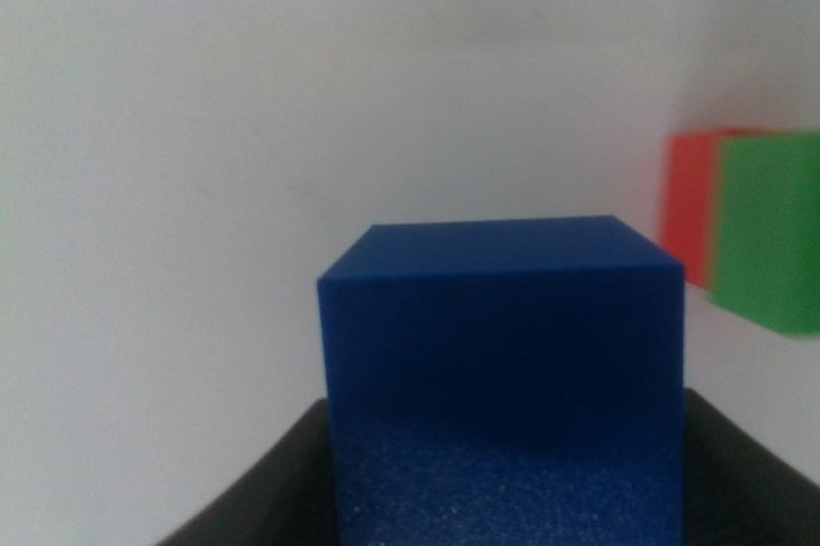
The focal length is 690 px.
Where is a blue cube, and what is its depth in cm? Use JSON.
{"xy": [503, 379], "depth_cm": 10.0}
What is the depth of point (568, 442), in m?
0.10
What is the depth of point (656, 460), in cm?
10.4
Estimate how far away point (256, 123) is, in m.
0.24
